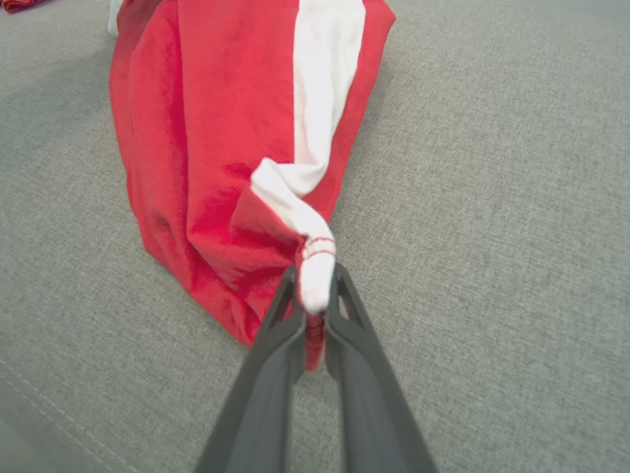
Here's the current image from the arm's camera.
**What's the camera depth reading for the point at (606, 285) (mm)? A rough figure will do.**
131

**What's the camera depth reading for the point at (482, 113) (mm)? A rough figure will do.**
191

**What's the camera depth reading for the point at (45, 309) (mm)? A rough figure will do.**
157

